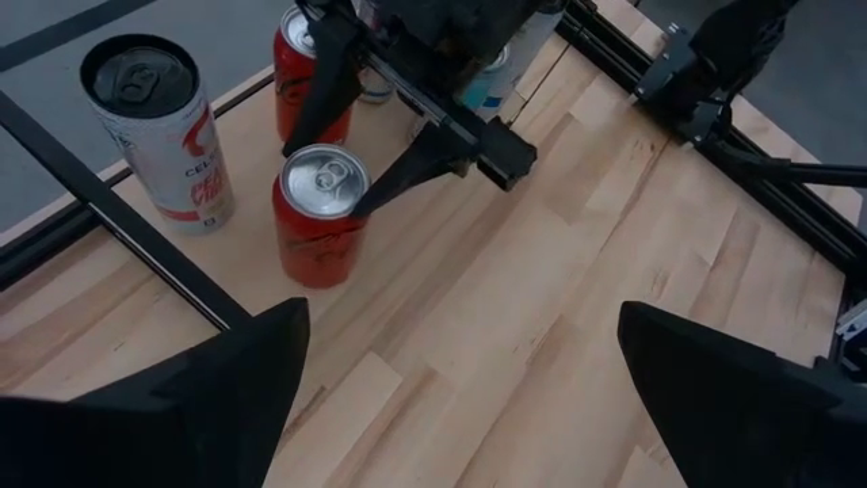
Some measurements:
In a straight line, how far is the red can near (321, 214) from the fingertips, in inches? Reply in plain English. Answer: Straight-line range from the fingertips to the red can near (321, 214): 7.0 inches.
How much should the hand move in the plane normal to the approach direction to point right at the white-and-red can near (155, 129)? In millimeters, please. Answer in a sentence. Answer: To line the gripper up with the white-and-red can near (155, 129) in its own frame, it should move 163 millimeters left and 36 millimeters up.
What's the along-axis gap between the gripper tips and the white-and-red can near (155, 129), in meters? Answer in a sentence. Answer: The remaining forward travel before the fingers are even with the white-and-red can near (155, 129) is 0.145 meters.
